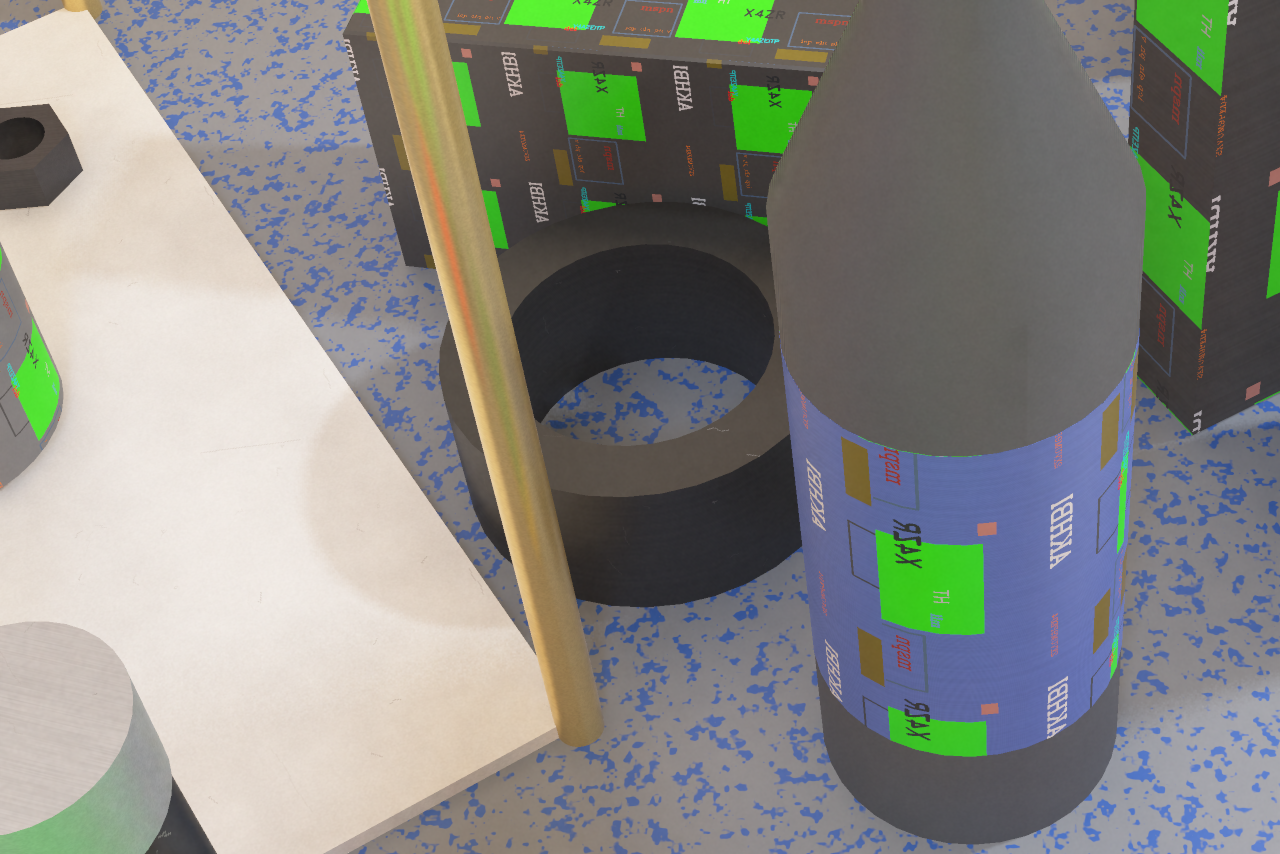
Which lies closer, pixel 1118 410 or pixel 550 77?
pixel 1118 410

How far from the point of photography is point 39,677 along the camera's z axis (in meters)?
0.28

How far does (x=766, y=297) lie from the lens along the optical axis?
0.66 m

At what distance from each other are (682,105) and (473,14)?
0.219 ft

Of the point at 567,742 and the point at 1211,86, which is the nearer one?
the point at 1211,86

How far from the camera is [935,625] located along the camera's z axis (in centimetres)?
52.4

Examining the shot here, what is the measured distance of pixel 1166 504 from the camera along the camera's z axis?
655 millimetres

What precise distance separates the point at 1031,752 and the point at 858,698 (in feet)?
0.14

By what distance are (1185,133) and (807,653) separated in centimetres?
16.8

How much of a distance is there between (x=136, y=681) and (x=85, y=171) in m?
0.22

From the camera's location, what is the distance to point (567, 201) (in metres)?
0.71

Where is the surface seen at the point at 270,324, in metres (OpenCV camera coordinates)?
(-0.115, -0.032, 0.736)

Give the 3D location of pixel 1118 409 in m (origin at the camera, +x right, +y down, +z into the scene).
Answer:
(0.100, -0.004, 0.494)

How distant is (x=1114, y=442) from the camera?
50.0 centimetres

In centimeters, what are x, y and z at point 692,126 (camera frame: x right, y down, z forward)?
(1.5, -8.5, 67.4)

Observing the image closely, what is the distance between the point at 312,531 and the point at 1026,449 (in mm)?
264

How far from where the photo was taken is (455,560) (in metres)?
0.67

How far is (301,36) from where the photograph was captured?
83.7cm

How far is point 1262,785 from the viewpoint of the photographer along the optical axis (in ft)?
1.95

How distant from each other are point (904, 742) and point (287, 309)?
27.0 cm

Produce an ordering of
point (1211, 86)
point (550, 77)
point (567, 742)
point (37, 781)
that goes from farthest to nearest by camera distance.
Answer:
1. point (550, 77)
2. point (567, 742)
3. point (1211, 86)
4. point (37, 781)

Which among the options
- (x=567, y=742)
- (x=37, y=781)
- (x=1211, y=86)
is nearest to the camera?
(x=37, y=781)
